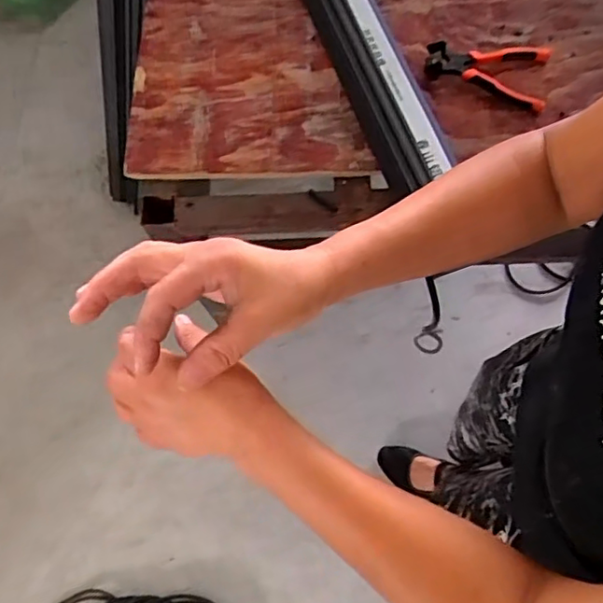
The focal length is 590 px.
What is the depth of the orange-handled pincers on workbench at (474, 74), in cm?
81.5
